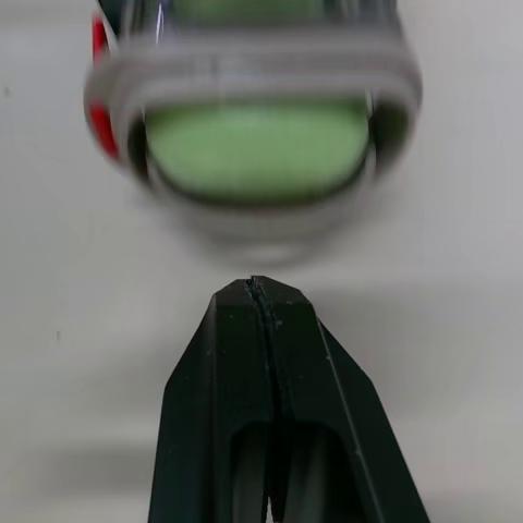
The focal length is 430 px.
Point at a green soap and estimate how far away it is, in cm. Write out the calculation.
Pixel: (233, 147)
Edges: (256, 104), (258, 202)
Apparent size = √((258 − 256)² + (202 − 104)²) = 98 px
Real size ≈ 2.4 cm
Depth = focal length × real size ÷ apparent size = 430 × 2.4 ÷ 98 = 10.5 cm
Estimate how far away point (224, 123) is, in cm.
10.0
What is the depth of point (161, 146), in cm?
10.5
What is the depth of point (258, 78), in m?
0.096
